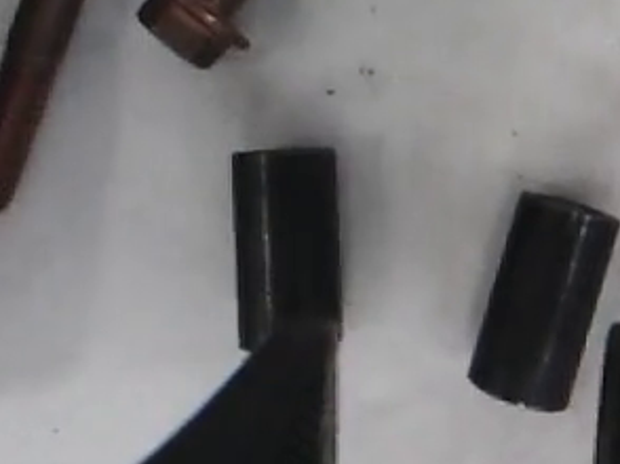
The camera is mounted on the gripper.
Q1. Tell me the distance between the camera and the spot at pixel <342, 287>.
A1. 18.6 centimetres

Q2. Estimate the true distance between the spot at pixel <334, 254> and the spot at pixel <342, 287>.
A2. 1.1 centimetres

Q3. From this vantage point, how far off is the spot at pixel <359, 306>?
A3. 18.6 centimetres

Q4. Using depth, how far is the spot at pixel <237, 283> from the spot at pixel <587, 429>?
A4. 6.5 centimetres

